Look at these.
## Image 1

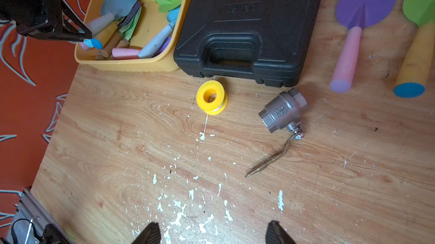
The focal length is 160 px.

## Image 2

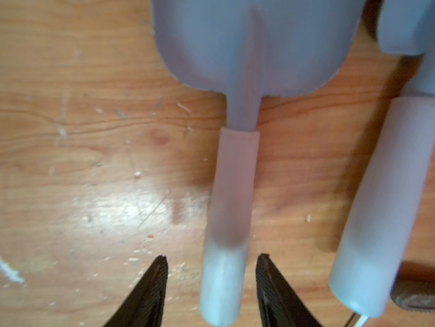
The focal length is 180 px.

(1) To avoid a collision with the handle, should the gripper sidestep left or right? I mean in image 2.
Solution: left
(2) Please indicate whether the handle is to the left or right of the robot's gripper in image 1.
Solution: right
